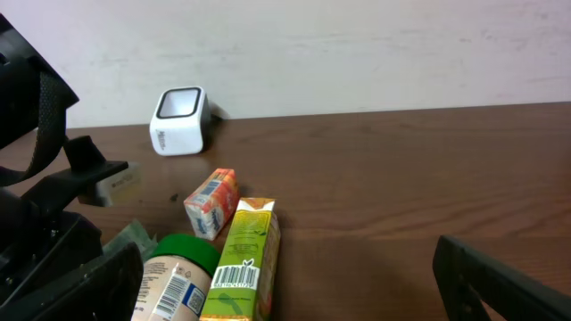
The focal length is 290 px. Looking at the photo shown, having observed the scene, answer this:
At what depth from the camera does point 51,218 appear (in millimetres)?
198

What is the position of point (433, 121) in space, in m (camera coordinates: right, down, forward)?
(0.282, -0.070, 0.540)

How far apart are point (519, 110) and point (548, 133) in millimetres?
97

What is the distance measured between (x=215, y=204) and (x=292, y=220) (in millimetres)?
92

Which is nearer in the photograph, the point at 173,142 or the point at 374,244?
the point at 374,244

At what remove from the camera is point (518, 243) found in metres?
0.29

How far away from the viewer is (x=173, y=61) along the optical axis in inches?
22.63

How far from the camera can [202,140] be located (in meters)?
0.50

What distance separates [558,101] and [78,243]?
79.2cm

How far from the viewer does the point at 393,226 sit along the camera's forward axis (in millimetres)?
323

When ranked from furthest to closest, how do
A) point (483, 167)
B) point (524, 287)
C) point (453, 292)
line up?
point (483, 167) → point (453, 292) → point (524, 287)

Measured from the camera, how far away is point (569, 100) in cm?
56.2

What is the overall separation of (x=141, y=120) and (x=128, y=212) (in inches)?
12.87

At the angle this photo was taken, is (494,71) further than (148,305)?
Yes

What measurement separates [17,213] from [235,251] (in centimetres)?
14.6

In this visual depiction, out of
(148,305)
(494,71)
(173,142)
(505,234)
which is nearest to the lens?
(148,305)

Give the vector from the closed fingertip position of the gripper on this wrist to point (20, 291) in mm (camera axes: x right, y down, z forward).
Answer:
(-146, 39, 66)

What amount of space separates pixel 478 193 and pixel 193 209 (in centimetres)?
34.5

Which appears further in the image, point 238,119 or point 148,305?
point 238,119

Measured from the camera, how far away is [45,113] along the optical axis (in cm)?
17.0

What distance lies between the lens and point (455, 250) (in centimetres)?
8.3

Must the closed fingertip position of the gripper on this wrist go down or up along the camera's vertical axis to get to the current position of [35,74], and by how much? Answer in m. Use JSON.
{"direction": "up", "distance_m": 0.082}

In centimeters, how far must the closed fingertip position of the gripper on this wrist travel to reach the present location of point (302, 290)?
19.3

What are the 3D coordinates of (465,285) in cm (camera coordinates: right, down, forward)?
(5.0, 3.5, 7.9)

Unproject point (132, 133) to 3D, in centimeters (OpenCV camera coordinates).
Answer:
(-32.0, -5.5, 61.3)

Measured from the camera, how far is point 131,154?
0.53 m

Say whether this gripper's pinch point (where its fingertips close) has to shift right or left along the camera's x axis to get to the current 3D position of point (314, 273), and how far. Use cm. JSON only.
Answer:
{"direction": "right", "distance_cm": 3.1}
